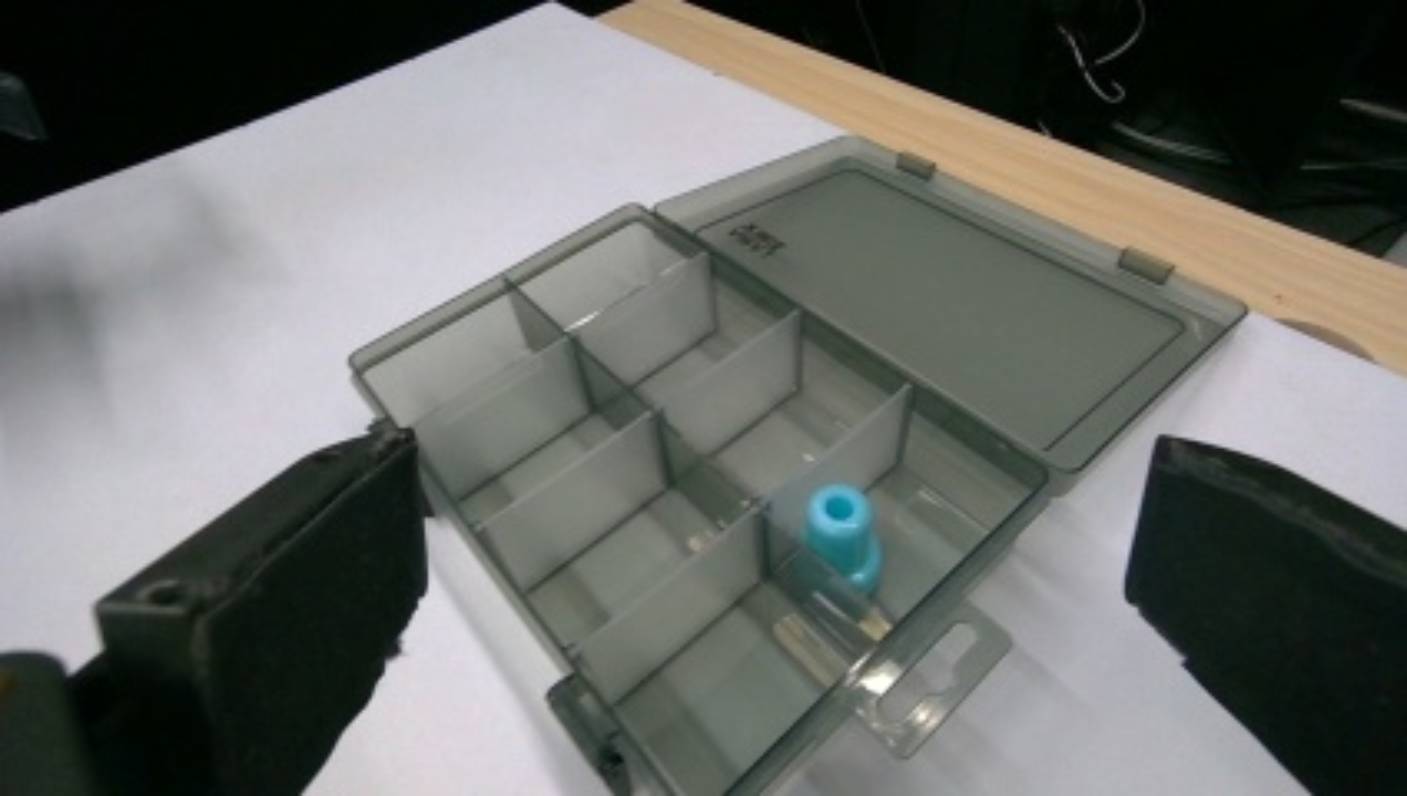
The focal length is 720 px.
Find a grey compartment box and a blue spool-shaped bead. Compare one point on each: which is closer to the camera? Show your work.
Grey compartment box: at (963, 356), depth ≈ 27.2 cm
Blue spool-shaped bead: at (837, 535), depth ≈ 19.6 cm
Compare the depths: 19.6 < 27.2
Closer: blue spool-shaped bead
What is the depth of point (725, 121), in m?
0.42
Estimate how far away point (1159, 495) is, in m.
0.08
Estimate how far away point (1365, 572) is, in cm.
6.1
